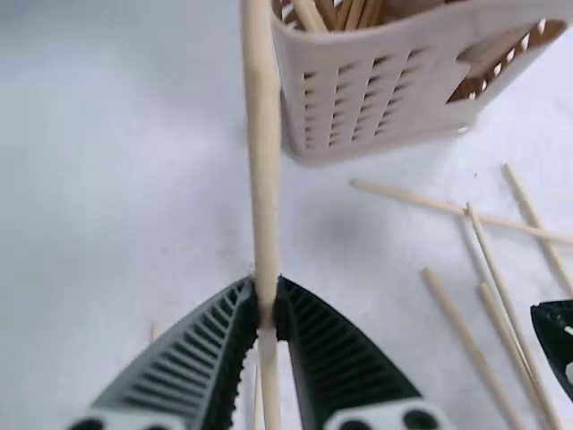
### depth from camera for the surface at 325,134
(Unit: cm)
The surface at 325,134 sits about 24.7 cm away.

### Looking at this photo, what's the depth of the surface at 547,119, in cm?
27.9 cm.

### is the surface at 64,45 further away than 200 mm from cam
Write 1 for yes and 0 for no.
1

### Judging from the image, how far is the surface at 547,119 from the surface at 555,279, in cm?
The distance is about 10.8 cm.

